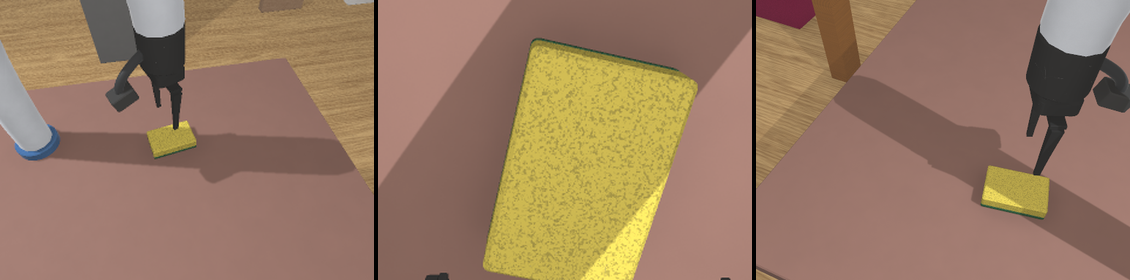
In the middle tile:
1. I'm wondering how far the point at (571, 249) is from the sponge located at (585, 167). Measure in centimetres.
Roughly 3.6 centimetres.
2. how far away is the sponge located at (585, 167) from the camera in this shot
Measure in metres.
Roughly 0.180 metres.
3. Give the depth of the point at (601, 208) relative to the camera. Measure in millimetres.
Roughly 187 millimetres.
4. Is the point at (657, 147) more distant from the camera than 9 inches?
No.
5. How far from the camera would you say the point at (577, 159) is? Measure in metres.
Roughly 0.179 metres.
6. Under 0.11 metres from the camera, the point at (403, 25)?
No.
